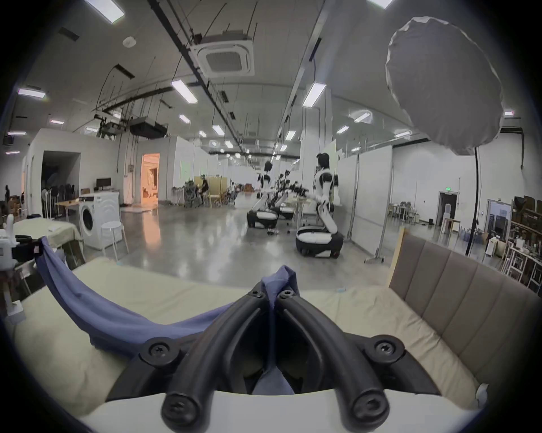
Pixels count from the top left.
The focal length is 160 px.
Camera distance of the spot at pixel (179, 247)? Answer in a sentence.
The spot at pixel (179, 247) sits 229 cm from the camera.
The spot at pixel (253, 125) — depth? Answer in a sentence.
In this image, the depth of the spot at pixel (253, 125) is roughly 793 cm.
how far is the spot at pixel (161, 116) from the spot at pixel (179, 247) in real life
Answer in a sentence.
The spot at pixel (179, 247) and the spot at pixel (161, 116) are 787 cm apart.
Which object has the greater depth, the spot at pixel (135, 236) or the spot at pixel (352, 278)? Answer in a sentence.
Comparing how far the spot at pixel (135, 236) and the spot at pixel (352, 278) are from the camera, the farther is the spot at pixel (135, 236).
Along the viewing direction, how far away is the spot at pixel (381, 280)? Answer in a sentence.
The distance from the camera to the spot at pixel (381, 280) is 161 cm.
